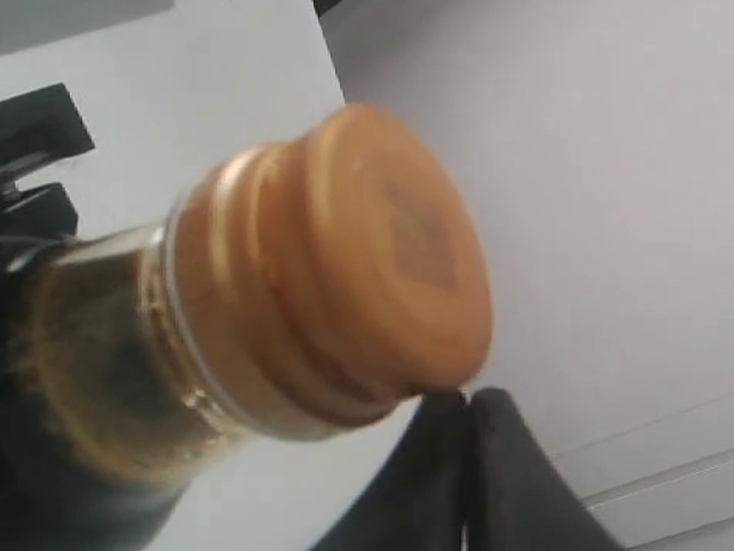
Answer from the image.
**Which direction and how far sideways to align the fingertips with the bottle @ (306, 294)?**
2.1 cm left, approximately.

